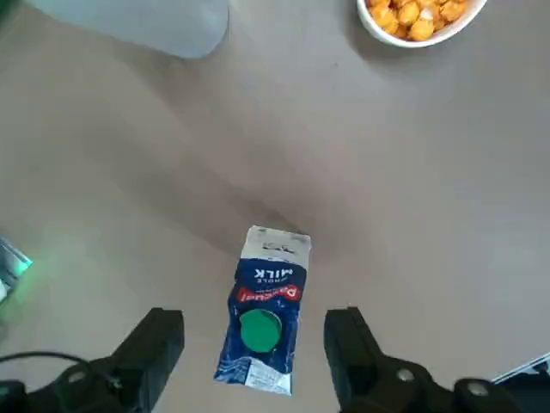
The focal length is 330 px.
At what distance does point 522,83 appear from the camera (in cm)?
35.7

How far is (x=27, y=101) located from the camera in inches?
16.33

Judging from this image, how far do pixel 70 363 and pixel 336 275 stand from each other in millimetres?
473

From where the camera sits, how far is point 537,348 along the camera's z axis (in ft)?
1.52

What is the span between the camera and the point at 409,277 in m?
0.45

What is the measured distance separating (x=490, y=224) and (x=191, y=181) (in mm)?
381

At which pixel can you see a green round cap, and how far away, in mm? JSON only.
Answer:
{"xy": [259, 329], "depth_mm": 263}

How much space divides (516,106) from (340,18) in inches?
8.57

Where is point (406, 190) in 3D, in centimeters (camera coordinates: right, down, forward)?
(15.9, -2.4, 40.8)

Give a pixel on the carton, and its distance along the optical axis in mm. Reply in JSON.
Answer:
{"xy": [265, 292], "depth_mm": 290}

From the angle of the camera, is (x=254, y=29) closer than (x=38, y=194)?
Yes

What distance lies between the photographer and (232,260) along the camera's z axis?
46.2 centimetres

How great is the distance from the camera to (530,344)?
0.46 metres

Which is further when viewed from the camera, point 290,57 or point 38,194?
point 38,194

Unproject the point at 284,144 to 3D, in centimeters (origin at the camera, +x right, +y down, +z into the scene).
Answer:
(0.8, -8.0, 40.3)

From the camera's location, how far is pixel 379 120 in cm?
38.4

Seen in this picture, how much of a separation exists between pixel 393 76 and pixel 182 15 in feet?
0.75

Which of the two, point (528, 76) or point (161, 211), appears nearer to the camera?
point (528, 76)

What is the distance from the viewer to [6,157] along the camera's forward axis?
1.451 ft
